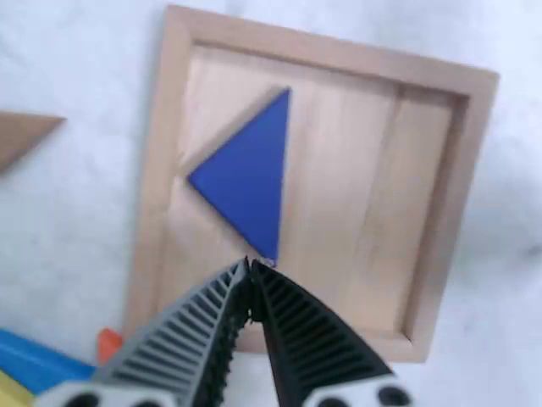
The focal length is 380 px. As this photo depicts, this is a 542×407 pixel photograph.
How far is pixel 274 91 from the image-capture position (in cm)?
13.8

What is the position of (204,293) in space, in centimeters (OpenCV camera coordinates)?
(-1.8, 2.4, 10.5)

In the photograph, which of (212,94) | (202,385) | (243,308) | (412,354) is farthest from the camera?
(412,354)

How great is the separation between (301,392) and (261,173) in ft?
0.256

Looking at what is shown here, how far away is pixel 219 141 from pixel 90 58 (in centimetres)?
5.2

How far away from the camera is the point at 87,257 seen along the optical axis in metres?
0.144

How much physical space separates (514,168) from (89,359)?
183 millimetres

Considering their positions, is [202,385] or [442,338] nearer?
[202,385]

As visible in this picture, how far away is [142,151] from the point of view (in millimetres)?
140

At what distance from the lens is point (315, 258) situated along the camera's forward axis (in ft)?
0.492

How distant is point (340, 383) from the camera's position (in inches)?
3.12

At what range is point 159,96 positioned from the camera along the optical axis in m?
0.136

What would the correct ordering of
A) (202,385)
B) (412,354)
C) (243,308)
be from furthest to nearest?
(412,354) > (243,308) > (202,385)

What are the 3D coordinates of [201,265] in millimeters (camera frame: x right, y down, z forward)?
(-27, 23, 147)

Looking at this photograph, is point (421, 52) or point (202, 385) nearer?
point (202, 385)

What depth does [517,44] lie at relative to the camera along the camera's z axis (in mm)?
143

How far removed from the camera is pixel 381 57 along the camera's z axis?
137 millimetres

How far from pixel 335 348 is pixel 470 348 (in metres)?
0.108

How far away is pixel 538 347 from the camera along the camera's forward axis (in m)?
0.167

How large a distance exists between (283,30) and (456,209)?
0.094 meters

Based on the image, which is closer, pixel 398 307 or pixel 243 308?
pixel 243 308

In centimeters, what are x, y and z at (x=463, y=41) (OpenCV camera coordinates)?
(7.0, -6.0, 14.0)

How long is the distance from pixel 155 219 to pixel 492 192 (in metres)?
0.131
